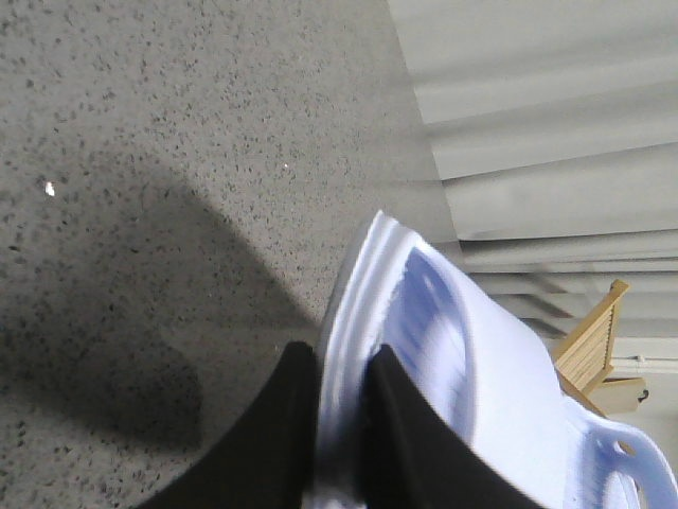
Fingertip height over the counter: 10.2 cm.
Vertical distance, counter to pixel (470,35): 7.4 cm.
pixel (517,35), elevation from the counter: 12.6 cm.
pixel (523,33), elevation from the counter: 13.1 cm.
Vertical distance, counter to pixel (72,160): 0.0 cm.
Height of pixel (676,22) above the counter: 28.4 cm.
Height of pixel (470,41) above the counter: 7.3 cm.
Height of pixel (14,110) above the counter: 0.0 cm.
